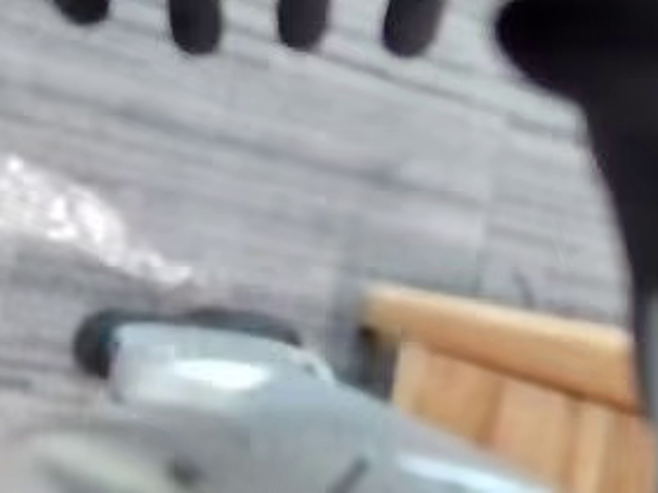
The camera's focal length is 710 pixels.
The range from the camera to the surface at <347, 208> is 65 cm.
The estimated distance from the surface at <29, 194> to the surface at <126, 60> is 13 cm.
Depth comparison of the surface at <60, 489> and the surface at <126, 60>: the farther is the surface at <126, 60>.
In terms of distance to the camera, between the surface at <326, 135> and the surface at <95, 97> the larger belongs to the surface at <326, 135>.
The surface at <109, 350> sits 57 cm from the camera.
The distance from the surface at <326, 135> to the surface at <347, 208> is 7 cm.
